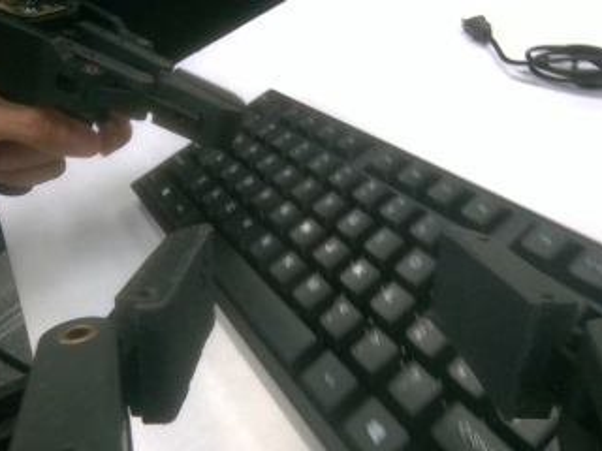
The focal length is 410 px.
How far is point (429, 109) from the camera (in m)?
0.27
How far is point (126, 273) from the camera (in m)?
0.25
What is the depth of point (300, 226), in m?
0.20
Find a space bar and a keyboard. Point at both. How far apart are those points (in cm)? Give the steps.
Space bar: pixel (286, 335), depth ~ 16.8 cm
Keyboard: pixel (330, 209), depth ~ 20.6 cm
Gap across the image ~ 5.7 cm
Depth gap = 20.6 - 16.8 = 3.8 cm
Distance = sqrt(gap across the image**2 + depth gap**2) = sqrt(5.7**2 + 3.8**2) = 6.9 cm
